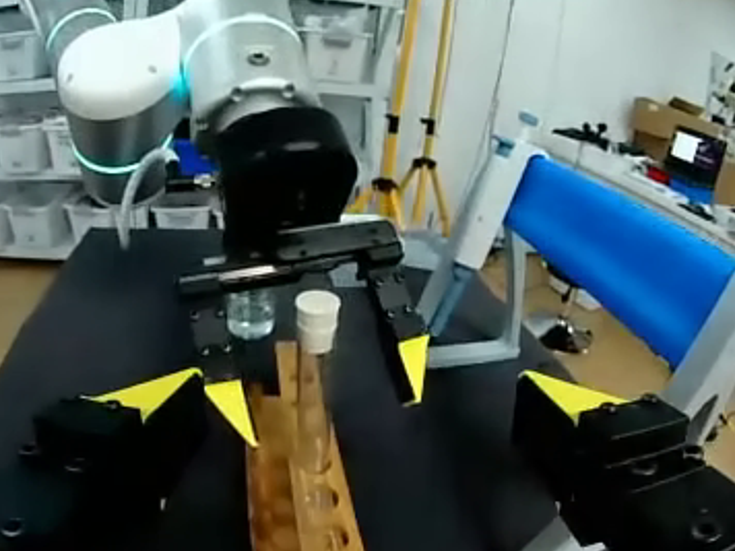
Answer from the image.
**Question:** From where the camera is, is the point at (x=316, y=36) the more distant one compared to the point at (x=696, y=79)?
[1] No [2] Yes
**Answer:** [1] No

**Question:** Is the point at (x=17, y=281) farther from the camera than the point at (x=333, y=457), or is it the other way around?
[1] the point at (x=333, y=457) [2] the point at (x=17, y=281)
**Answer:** [2] the point at (x=17, y=281)

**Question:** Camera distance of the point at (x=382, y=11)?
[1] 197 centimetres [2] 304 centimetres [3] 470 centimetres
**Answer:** [1] 197 centimetres

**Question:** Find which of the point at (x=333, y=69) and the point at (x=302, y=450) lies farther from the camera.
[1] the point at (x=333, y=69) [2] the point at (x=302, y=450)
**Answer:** [1] the point at (x=333, y=69)

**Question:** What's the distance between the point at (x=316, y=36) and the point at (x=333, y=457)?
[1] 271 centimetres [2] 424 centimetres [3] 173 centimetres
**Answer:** [3] 173 centimetres

